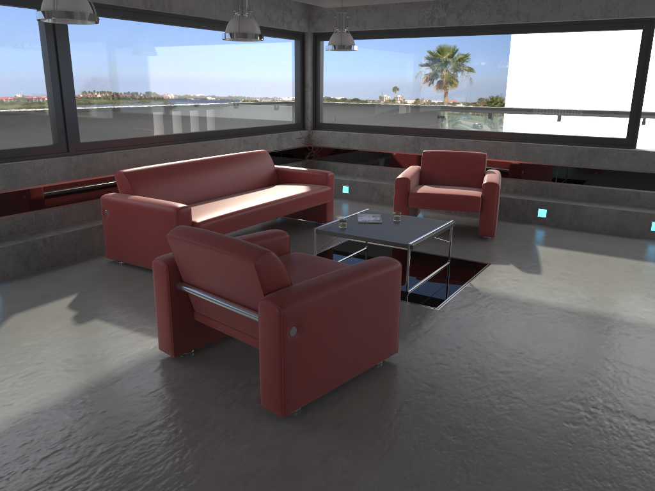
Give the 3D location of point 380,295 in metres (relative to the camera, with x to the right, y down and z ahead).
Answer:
(0.31, 0.29, 3.33)

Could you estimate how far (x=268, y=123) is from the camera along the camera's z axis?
8518 mm

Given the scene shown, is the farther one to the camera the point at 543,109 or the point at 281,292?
the point at 543,109

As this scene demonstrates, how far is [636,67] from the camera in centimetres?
676

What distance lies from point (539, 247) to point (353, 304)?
3762mm

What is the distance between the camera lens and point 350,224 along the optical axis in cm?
533

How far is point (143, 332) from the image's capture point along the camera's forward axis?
398 cm

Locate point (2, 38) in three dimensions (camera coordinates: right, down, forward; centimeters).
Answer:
(-293, -187, 511)

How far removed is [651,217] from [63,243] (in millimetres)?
6354

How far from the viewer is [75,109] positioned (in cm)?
575

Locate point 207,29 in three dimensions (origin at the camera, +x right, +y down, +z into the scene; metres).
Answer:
(-1.52, -2.74, 7.19)

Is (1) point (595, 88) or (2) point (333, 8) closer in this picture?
(1) point (595, 88)

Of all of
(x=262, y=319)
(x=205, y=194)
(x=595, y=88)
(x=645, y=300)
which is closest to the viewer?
(x=262, y=319)

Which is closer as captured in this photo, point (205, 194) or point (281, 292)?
point (281, 292)

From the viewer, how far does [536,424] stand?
2951 millimetres

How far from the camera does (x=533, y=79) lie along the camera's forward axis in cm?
740

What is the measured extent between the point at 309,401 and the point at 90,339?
1.75m

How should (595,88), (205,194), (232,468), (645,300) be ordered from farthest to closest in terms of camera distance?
(595,88) → (205,194) → (645,300) → (232,468)

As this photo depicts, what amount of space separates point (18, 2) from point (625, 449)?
229 inches

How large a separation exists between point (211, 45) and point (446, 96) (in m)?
3.30

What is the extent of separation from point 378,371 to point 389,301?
1.46 feet

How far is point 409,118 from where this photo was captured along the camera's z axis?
8434 mm

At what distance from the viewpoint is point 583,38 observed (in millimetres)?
6989
